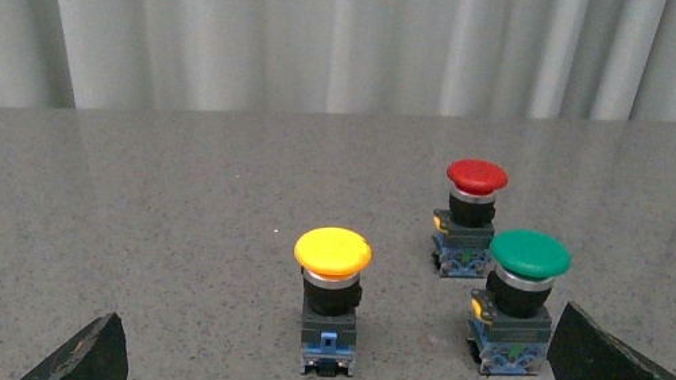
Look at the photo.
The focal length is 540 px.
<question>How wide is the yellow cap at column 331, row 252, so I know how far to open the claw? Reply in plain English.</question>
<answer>That'd be about 3.8 centimetres.</answer>
